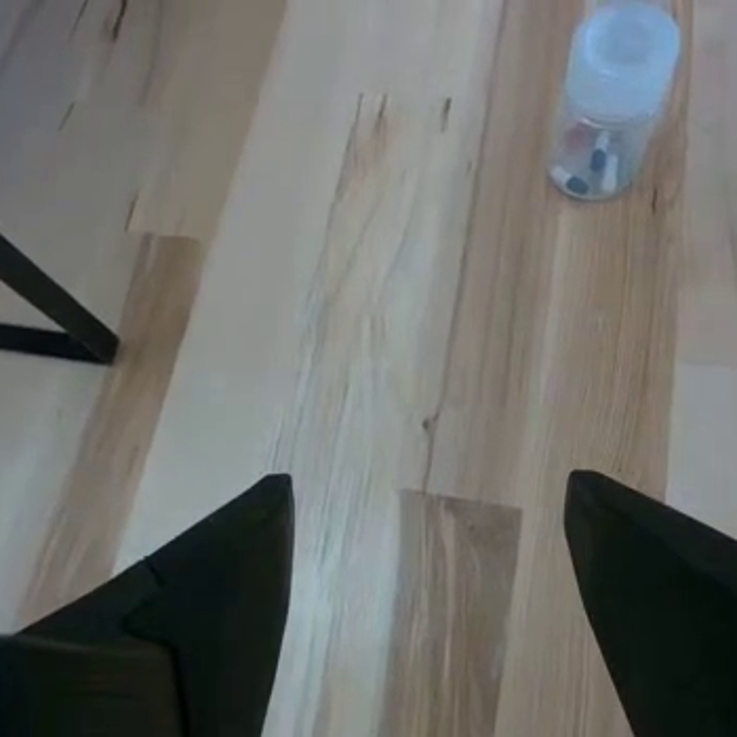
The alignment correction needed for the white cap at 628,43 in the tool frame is 70 mm right and 84 mm up.
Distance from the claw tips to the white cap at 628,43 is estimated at 173 mm.
